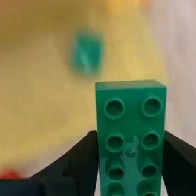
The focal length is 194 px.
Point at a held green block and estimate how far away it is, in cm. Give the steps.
Position in the image: (129, 143)
Edges: (98, 145), (162, 143)
Apparent size = √((162 - 98)² + (145 - 143)²) = 64 px
Physical size ≈ 2.9 cm
Distance = focal length × physical size / apparent size = 194 × 2.9 / 64 = 8.8 cm
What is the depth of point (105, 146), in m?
0.085
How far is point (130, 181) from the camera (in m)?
0.094
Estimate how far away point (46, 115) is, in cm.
21.5
